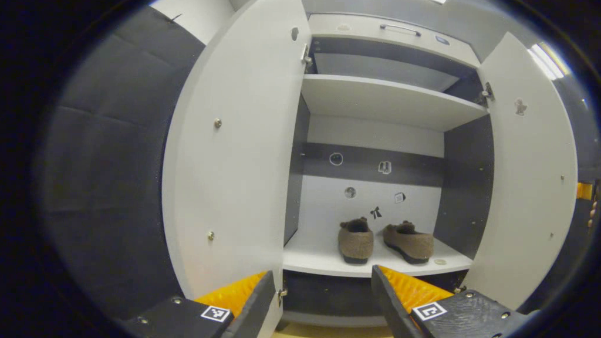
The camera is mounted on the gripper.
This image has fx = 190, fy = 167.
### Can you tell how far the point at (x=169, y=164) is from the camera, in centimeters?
It's roughly 10.0 centimeters from the lens.

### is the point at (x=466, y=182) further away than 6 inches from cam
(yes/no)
yes

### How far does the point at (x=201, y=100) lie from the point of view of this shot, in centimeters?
Roughly 11.5 centimeters from the viewpoint.

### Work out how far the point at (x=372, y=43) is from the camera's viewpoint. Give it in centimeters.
It's 36.5 centimeters away.

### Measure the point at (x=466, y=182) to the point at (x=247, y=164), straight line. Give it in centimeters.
Around 59.1 centimeters, point to point.

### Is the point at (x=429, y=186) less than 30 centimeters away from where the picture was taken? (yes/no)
no

